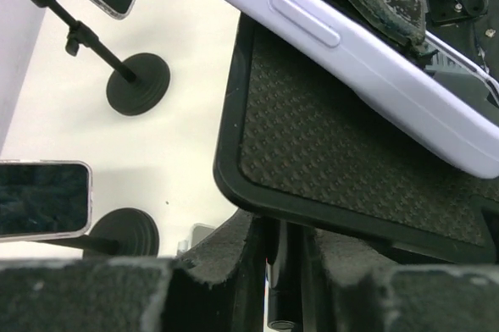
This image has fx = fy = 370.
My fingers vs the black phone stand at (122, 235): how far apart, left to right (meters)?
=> 0.220 meters to the left
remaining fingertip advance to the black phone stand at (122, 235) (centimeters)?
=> around 14.0 centimeters
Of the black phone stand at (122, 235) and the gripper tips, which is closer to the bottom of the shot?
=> the black phone stand at (122, 235)
